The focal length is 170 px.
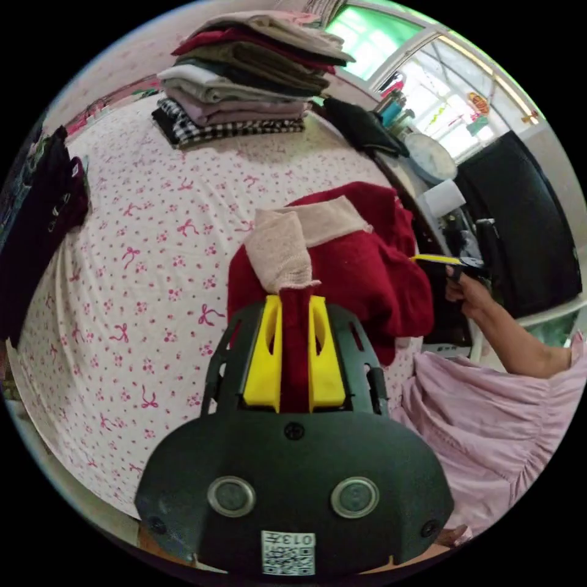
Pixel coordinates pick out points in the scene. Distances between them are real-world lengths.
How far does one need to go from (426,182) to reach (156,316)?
3.291 ft

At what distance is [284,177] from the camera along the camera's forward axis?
10.35 inches

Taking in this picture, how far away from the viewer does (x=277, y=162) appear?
0.873 feet

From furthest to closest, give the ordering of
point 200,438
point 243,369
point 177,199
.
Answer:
point 177,199, point 243,369, point 200,438

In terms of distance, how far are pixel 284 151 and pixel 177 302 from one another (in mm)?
348

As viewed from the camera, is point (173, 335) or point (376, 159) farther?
point (376, 159)

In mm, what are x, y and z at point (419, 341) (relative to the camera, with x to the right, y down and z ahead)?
(269, 95, 310)

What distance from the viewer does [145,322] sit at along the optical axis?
0.482 feet

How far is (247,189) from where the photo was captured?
9.05 inches

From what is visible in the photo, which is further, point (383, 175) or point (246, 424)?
point (383, 175)

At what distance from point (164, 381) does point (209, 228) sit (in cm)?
19.1

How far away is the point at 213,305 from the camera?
0.181 meters

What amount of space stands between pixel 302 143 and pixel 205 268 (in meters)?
0.378

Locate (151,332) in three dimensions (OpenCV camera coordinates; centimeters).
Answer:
(-15.9, 3.9, 14.8)

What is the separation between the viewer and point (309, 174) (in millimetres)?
288

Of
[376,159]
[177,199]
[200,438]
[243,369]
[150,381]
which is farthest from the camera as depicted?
[376,159]

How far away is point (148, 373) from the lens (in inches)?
5.35

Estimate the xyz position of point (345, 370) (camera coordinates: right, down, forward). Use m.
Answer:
(0.023, 0.033, 0.071)

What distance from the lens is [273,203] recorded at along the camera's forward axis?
24.0 cm

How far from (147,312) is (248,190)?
0.220 m

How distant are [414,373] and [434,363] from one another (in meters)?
0.051

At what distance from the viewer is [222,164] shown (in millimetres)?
224
